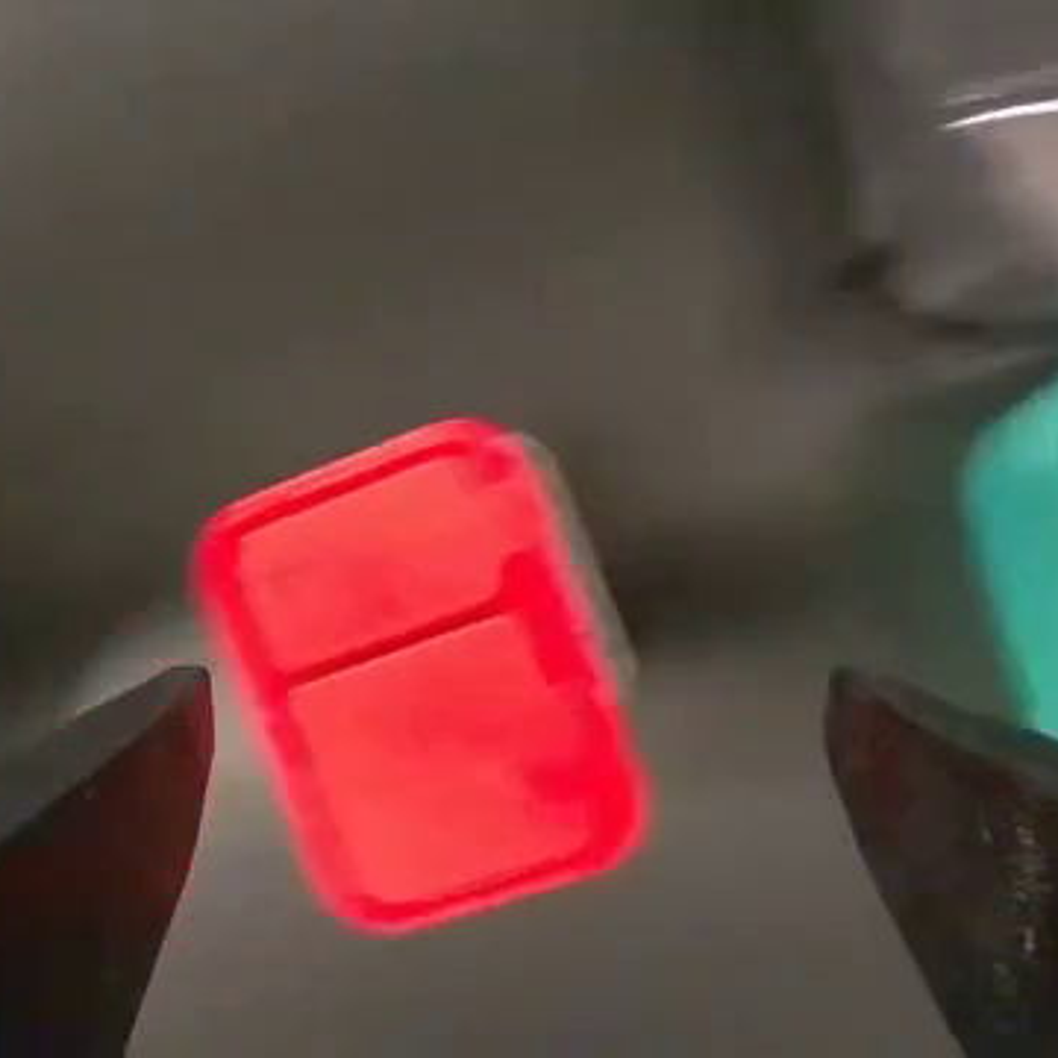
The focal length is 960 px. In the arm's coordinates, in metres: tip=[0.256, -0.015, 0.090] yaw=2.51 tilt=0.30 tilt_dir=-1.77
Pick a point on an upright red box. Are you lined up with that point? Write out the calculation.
Upright red box: pixel (415, 677)
Going straight down, the gripper lands at: (531, 668)
Error right in the picture ≈ -0.016 m
Error up in the picture ≈ -0.002 m
Picture right, in the arm's axes = (cos(yaw), sin(yaw)) = (cos(2.51), sin(2.51)) = (-0.807, 0.590)
Picture up, in the arm's axes = (-sin(yaw), cos(yaw)) = (-0.590, -0.807)
Move = error right × picture right + error up × picture up = -0.016 × (-0.807, 0.590) + (-0.002) × (-0.590, -0.807) = (0.014, -0.008) m
Target = tip + move = (0.256, -0.015) + (0.014, -0.008) = (0.270, -0.023) m
Distance to move = √(0.014² + (-0.008)²) = 0.016 m
Lined up (within 0.02 m)? 0.016 < 0.02, so yes
